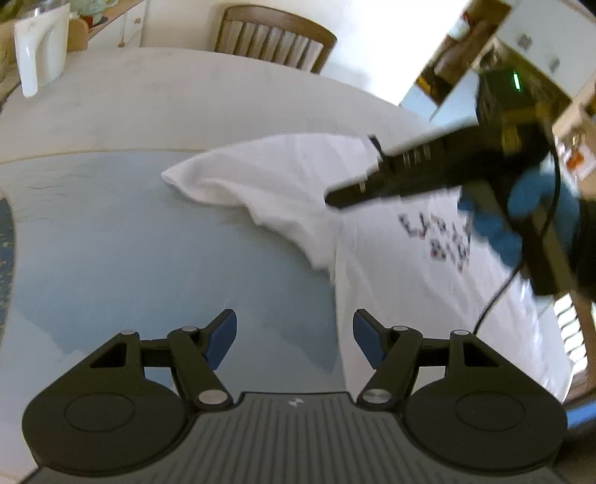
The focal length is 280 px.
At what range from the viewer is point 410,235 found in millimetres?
297

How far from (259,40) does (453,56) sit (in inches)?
94.95

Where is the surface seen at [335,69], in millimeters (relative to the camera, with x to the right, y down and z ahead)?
(171, -796, 1078)

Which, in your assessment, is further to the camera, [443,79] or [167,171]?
[443,79]

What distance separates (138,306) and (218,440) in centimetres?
13.6

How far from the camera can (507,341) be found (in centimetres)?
27.7

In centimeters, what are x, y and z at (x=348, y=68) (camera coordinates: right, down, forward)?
(23.3, -81.1, 108.2)

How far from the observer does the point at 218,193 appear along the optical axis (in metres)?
0.225

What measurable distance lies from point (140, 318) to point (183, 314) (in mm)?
28

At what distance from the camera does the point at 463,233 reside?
353 millimetres

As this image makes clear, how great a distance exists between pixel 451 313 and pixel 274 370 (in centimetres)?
19.8

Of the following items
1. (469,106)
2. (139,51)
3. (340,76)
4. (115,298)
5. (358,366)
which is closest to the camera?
(115,298)

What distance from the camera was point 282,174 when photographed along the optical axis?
0.879 feet

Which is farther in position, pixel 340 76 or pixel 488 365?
pixel 340 76

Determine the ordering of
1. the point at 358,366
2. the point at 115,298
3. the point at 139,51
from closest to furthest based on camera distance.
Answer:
the point at 115,298 < the point at 358,366 < the point at 139,51

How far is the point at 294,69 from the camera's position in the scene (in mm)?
449

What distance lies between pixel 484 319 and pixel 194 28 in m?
1.154

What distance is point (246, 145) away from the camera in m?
0.274

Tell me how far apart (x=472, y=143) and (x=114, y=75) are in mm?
408

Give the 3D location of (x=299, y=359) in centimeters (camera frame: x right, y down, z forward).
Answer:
(0.1, 7.5, 17.6)

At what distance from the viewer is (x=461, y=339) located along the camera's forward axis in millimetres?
83

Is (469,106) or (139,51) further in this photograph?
(469,106)

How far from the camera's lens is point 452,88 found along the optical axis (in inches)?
83.26
